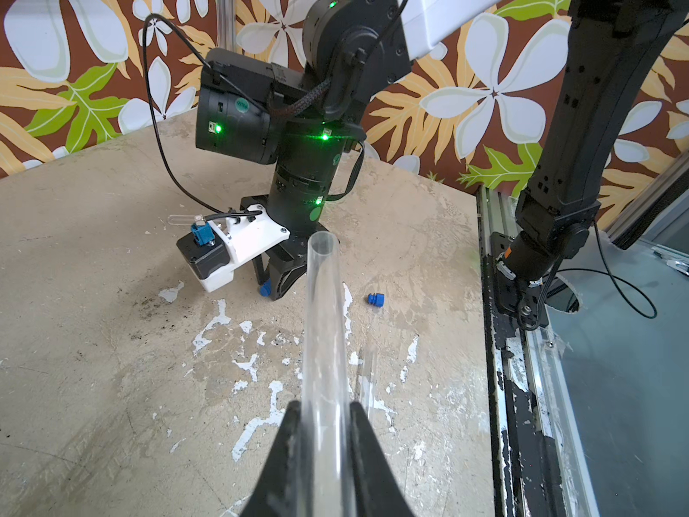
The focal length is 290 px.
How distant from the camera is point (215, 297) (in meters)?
0.34

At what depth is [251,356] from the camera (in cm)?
30.0

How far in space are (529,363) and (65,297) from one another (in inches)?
21.60

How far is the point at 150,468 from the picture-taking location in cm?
21.8

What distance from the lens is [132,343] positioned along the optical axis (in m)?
0.28

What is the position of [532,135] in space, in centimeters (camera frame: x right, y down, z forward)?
(39.5, -24.5, 64.5)

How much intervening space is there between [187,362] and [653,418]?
0.54 metres

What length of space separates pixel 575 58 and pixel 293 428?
40.0cm

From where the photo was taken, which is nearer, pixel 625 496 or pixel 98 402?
pixel 98 402

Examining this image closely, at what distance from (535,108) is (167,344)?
2.477 feet

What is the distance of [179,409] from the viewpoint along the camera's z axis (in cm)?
24.9

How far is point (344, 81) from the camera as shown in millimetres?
203

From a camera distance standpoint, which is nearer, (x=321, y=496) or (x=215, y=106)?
(x=321, y=496)

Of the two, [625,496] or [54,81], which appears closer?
[625,496]

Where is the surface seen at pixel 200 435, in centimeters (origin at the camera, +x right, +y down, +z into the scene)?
(-12.4, 14.2, 24.1)

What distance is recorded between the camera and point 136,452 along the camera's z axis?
0.22 meters

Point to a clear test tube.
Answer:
(321, 313)

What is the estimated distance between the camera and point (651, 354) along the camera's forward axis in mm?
462
